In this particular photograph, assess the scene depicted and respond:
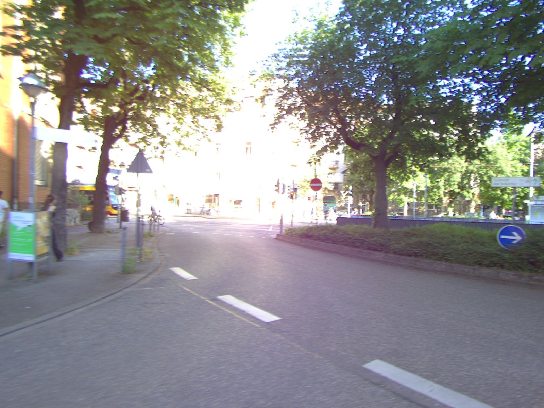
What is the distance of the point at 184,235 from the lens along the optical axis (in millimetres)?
16536

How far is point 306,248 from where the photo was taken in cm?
1255

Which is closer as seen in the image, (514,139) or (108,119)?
(108,119)

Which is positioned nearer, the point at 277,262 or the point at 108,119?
the point at 277,262

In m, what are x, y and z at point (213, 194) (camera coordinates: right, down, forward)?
(-10.11, -1.50, 57.22)

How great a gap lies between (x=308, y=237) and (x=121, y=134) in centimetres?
1053

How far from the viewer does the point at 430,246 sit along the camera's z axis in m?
9.47

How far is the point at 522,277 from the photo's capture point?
746 centimetres

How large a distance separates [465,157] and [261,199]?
36.9 meters

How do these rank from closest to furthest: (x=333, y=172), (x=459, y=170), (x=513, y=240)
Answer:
1. (x=513, y=240)
2. (x=459, y=170)
3. (x=333, y=172)

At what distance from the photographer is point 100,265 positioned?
300 inches

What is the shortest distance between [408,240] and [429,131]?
20.0 ft

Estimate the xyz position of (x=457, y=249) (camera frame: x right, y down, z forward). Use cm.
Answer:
(497, 117, 896)

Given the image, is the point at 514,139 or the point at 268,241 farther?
the point at 514,139

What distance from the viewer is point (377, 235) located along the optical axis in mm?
11364

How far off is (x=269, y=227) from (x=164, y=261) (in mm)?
15656

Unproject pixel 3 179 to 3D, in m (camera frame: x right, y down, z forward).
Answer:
(-10.75, -0.95, 13.39)

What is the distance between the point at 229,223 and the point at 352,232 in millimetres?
15943

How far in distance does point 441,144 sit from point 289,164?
122 ft

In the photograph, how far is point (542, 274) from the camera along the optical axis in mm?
7251

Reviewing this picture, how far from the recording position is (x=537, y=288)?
6908mm

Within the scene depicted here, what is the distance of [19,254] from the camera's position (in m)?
6.18

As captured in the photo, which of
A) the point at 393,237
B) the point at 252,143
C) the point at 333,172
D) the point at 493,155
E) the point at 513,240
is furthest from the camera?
the point at 333,172
